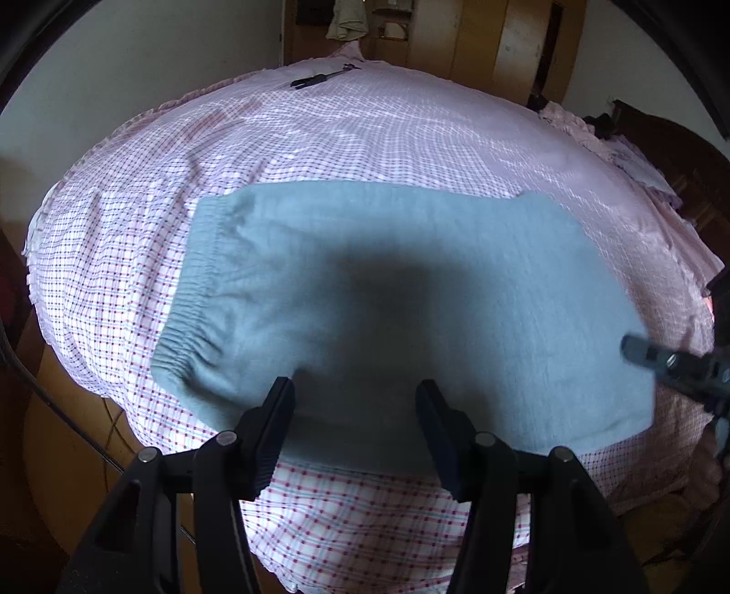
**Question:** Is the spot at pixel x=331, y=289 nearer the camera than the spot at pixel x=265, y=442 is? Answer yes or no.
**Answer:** no

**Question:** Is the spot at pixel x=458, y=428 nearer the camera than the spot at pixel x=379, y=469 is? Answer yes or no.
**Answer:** yes

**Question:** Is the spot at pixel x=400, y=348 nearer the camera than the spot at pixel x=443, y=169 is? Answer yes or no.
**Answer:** yes

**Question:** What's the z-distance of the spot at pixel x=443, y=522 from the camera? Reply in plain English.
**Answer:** The distance from the camera to the spot at pixel x=443, y=522 comes out to 0.101 meters.

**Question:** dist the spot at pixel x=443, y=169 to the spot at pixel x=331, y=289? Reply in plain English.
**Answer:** A straight line from the spot at pixel x=443, y=169 to the spot at pixel x=331, y=289 would be 0.187 meters long.

